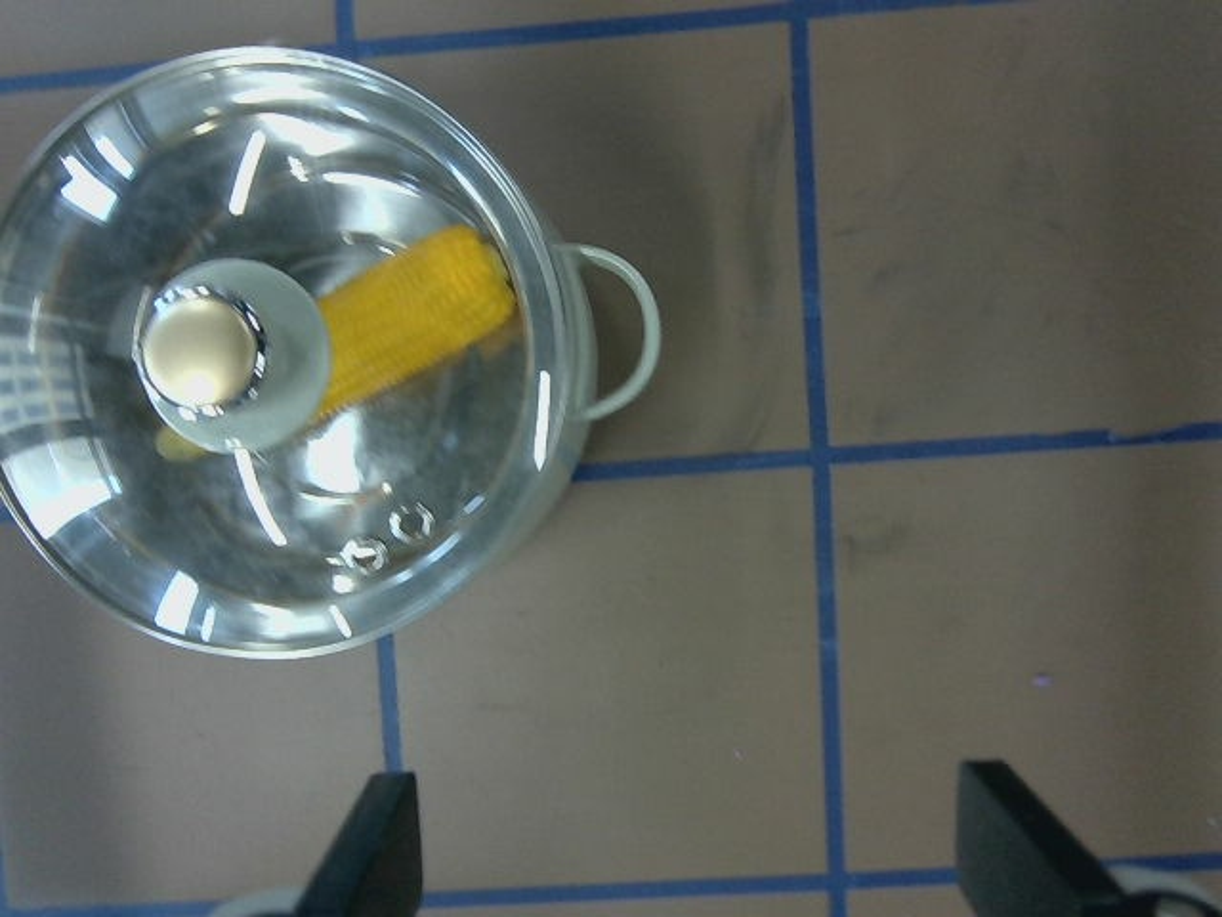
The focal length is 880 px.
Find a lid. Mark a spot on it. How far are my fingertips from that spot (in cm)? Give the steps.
Where the fingertips would meet: pixel (682, 784), depth ≈ 16.0 cm
Lid: pixel (193, 230), depth ≈ 37.4 cm
Forward = object depth − fingertip depth = 37.4 − 16.0 = 21.4 cm
Right of the fingertips ≈ -19.3 cm
Down from the fingertips ≈ -15.4 cm
Straight-line distance = √(forward² + right² + down²) = √(21.4² + (-19.3)² + (-15.4)²) = 32.7 cm
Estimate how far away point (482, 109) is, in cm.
47.1
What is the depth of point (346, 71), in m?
0.340
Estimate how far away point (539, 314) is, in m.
0.360
